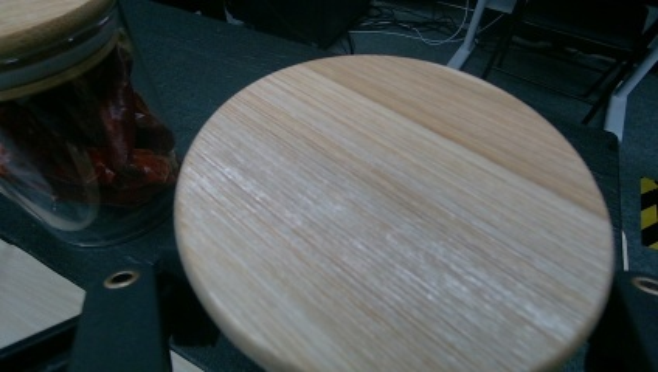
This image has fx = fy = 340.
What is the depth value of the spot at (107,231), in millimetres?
Looks like 135 millimetres.
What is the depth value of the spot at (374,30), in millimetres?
Looks like 1959 millimetres.
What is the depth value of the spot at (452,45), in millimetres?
Looks like 1867 millimetres.
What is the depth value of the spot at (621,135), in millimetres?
Looks like 1403 millimetres.
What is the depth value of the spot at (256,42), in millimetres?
Looks like 245 millimetres.
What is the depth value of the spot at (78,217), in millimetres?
Looks like 127 millimetres.
